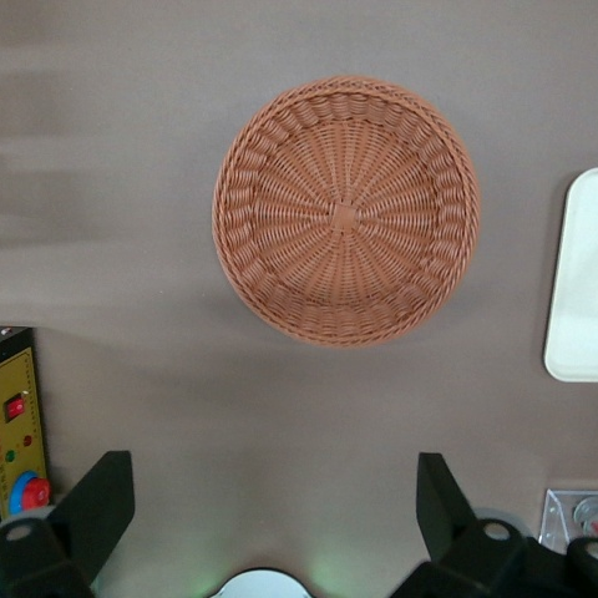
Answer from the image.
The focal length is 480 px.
If the robot picked up the tray @ [592, 348], it would carry it to the basket @ [345, 214] by moving it to the left in the frame.
the on-screen vertical direction for getting the basket @ [345, 214] to the tray @ [592, 348] is down
